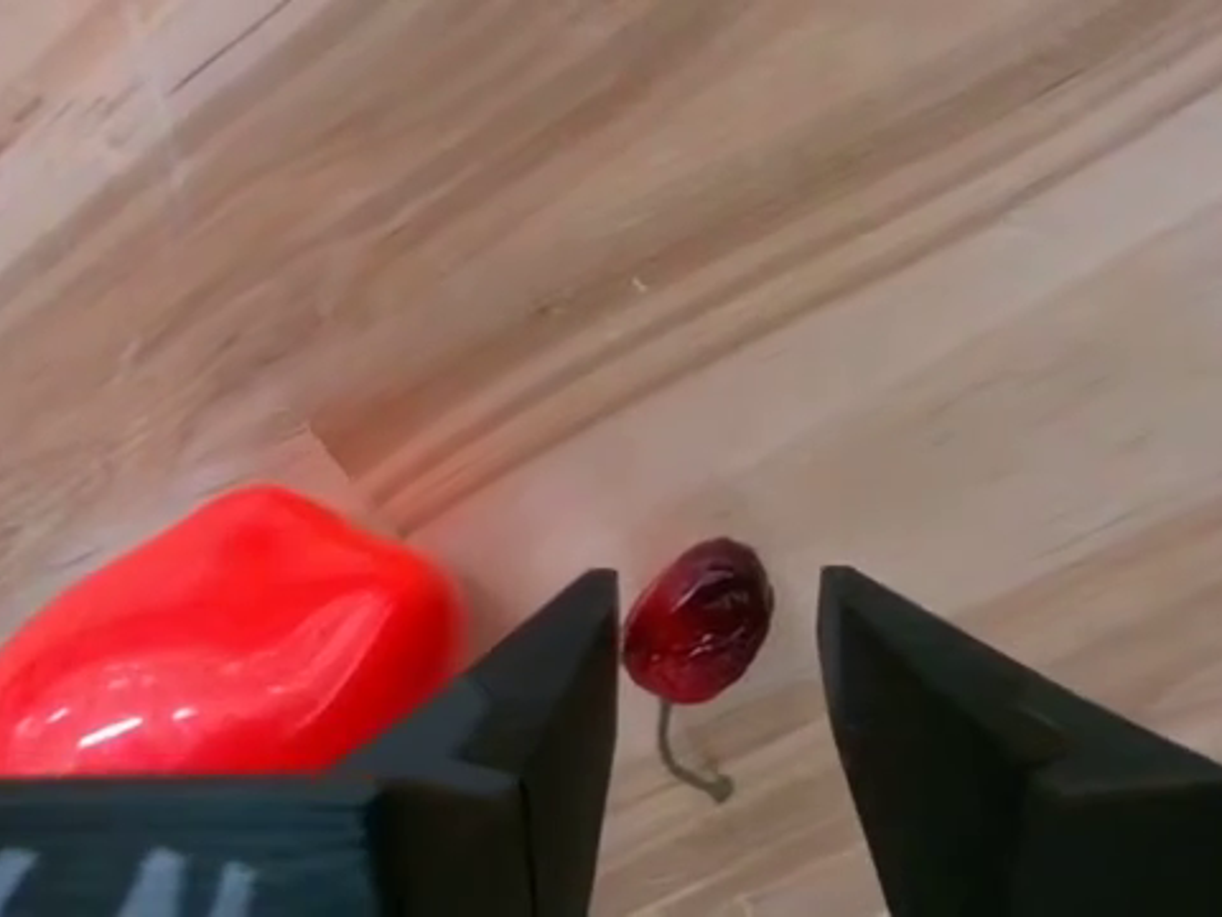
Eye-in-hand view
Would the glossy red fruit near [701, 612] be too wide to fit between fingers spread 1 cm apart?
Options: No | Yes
Yes
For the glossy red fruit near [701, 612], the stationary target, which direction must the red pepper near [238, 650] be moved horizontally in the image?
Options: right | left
right
